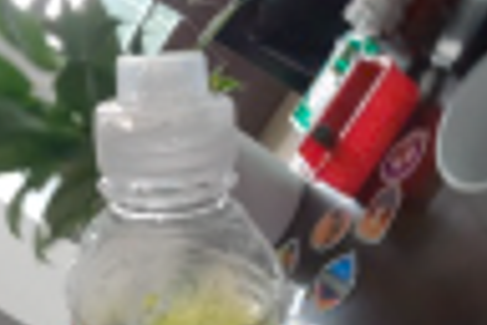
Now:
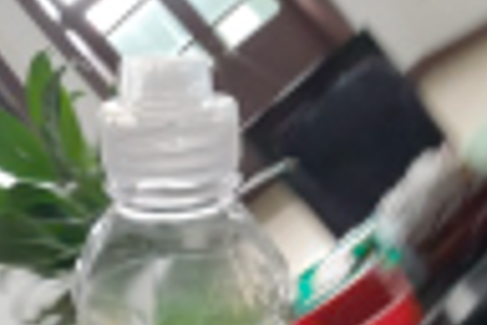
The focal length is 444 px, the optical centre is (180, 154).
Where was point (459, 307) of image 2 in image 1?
[449, 50]
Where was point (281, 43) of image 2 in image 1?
out of view
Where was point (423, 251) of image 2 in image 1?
[399, 30]
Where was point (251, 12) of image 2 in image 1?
out of view
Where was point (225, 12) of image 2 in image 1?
out of view
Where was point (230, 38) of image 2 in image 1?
out of view
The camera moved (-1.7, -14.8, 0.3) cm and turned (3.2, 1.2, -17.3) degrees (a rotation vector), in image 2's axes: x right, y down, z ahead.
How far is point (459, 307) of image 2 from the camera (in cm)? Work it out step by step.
Same point in image 1: (449, 50)
Lens distortion: too large to triangulate
Depth: about 35.1 cm
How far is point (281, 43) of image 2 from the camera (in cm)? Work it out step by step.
Same point in image 1: out of view, so can't triangulate
Depth: about 350.3 cm
